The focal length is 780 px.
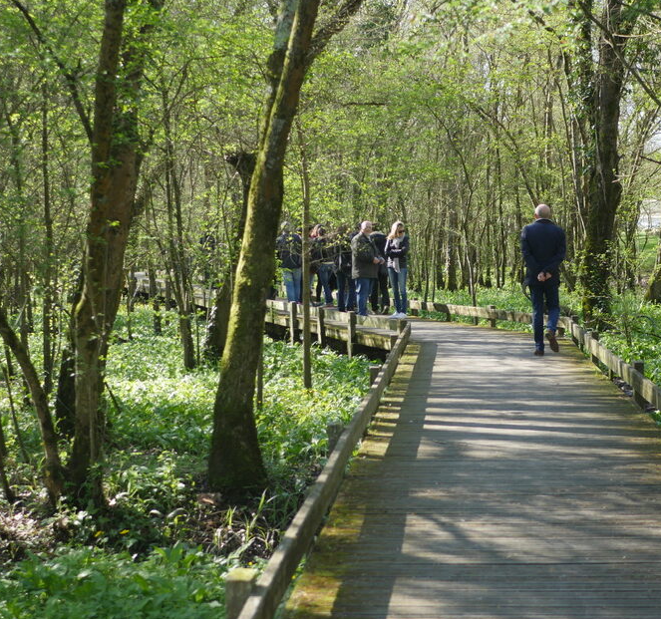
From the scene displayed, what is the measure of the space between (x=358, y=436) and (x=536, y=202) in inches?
797

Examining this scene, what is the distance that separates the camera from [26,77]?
34.1ft

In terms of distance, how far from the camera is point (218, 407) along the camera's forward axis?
7970 millimetres

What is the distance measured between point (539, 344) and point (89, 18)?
8426 millimetres

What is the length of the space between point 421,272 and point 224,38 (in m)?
27.3

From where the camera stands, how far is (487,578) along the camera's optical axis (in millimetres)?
4864

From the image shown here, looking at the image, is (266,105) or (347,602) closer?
(347,602)

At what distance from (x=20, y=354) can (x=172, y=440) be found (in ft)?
10.7

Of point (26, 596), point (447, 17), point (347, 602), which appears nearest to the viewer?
point (347, 602)

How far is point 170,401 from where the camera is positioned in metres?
12.6

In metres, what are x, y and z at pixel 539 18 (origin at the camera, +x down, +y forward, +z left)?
(-4.57, 12.24, -3.28)

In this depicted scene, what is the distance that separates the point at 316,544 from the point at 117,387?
9.38 m

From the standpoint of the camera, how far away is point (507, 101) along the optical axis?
26.3 m

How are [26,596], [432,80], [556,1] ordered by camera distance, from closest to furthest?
[26,596] → [556,1] → [432,80]

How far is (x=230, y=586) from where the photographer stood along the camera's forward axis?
3.73m

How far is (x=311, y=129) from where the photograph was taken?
44.1 ft

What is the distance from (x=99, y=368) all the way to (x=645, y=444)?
19.4 feet

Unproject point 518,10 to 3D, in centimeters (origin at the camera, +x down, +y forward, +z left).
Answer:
(-316, 824, -199)

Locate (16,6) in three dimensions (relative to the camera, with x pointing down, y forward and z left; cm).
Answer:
(-307, 785, 318)

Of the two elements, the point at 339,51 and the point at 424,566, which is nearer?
the point at 424,566

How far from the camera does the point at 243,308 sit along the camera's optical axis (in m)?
7.83

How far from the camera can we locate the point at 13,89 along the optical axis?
8705mm

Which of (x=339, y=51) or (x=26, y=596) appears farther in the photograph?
(x=339, y=51)
